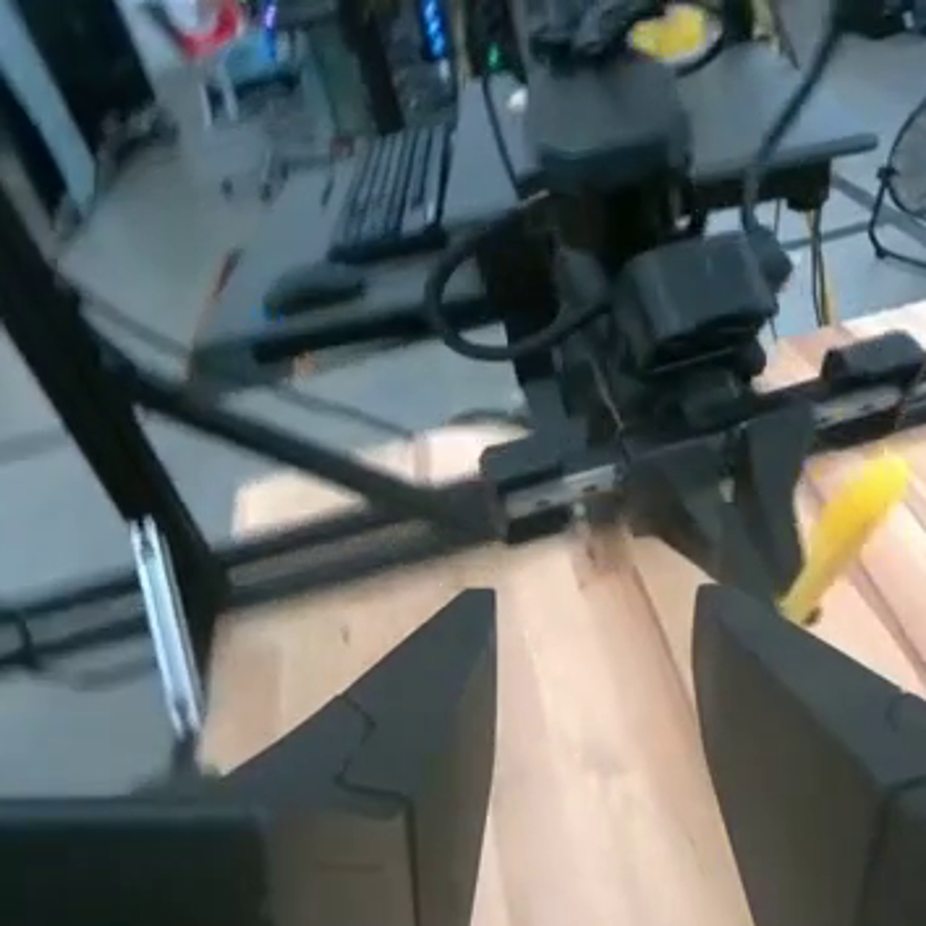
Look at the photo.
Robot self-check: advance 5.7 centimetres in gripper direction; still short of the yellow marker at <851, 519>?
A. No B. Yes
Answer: B
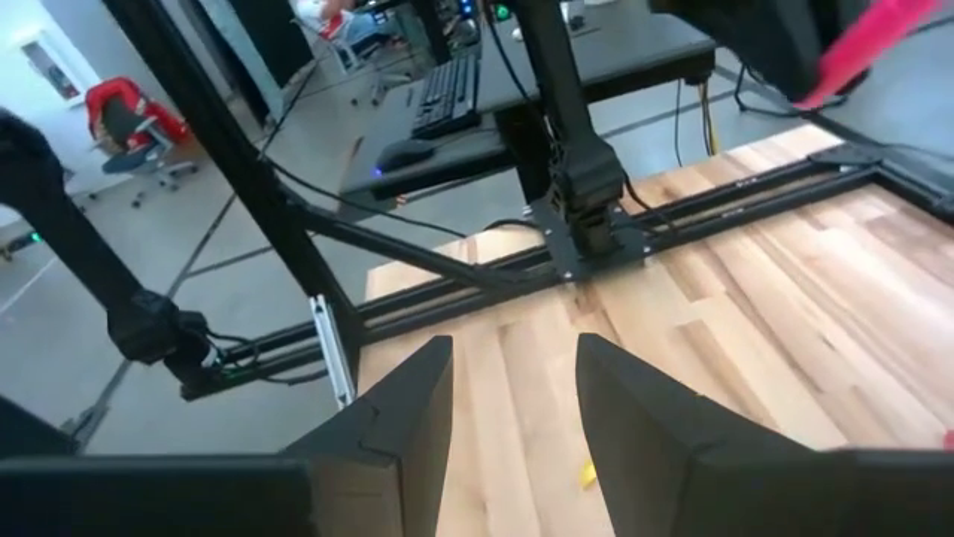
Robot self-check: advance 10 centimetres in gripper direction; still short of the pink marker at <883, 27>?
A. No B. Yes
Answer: A
